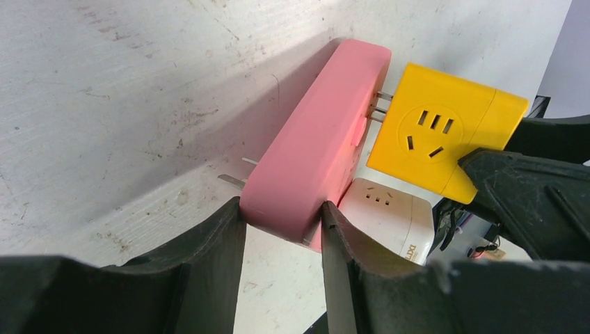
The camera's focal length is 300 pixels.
gripper lateral delta to the yellow plug at (x=451, y=116) = 8cm to the right
the pink socket block at (x=302, y=175) sideways correction = 1cm to the right
distance from camera to the pink socket block at (x=302, y=175) = 13cm
